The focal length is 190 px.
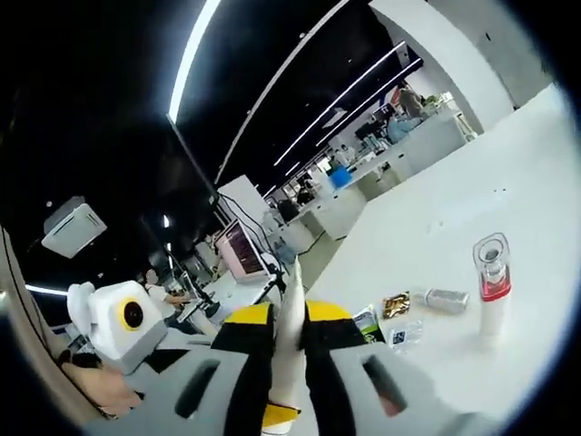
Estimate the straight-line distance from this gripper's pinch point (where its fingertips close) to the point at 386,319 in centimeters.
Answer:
29.6

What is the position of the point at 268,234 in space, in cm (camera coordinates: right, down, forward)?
(-46.7, 39.1, 422.8)

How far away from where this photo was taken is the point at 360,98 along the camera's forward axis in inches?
174.08

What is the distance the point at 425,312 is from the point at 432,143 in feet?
3.709

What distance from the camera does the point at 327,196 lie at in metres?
2.916

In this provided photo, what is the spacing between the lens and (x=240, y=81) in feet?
6.708

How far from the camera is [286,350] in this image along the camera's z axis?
8.5 centimetres

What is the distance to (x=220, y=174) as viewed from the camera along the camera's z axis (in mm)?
4238

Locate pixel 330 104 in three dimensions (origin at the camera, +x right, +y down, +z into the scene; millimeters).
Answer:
(1038, -2822, 4091)

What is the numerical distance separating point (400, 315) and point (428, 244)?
21.3cm

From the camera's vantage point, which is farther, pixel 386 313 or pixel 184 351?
pixel 386 313

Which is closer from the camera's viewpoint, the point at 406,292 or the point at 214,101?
the point at 406,292

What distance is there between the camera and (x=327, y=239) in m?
3.621

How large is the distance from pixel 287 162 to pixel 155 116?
421.2cm

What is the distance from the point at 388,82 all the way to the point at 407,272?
5753 millimetres

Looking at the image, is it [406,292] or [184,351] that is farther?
[406,292]

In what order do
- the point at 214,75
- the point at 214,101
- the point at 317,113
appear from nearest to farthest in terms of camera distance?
the point at 214,75, the point at 214,101, the point at 317,113

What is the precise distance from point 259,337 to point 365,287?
1.508ft

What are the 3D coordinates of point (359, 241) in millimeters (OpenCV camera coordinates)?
(288, 99, 749)

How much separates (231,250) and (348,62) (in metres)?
3.998

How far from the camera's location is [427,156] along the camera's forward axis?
97.9 cm

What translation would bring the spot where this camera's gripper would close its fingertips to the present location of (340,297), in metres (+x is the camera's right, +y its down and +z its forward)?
(0.136, 0.173, 0.369)

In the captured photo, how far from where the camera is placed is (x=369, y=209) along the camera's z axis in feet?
3.317

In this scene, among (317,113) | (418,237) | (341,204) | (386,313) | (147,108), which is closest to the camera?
(386,313)

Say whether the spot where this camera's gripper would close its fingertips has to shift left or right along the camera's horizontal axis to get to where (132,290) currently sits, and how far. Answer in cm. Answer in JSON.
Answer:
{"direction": "left", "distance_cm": 14.0}

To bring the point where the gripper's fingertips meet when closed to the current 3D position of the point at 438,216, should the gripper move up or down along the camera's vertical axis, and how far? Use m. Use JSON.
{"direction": "up", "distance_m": 0.057}

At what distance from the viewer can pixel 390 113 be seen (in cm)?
371.5
